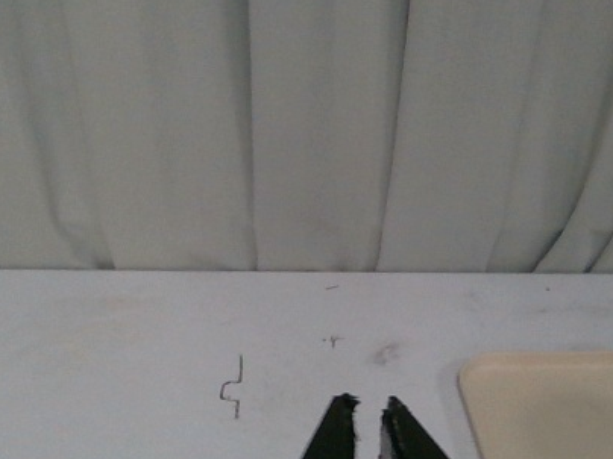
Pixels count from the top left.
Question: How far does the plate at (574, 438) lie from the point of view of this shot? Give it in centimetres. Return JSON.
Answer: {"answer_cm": 42.1}

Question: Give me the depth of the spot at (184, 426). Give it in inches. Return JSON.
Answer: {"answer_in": 16.8}

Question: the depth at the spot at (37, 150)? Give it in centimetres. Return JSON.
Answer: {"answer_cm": 52.8}

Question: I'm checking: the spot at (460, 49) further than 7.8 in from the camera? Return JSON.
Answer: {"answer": true}

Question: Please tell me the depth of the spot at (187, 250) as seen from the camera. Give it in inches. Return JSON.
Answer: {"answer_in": 23.3}

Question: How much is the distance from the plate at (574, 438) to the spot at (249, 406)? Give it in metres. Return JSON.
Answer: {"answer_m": 0.234}

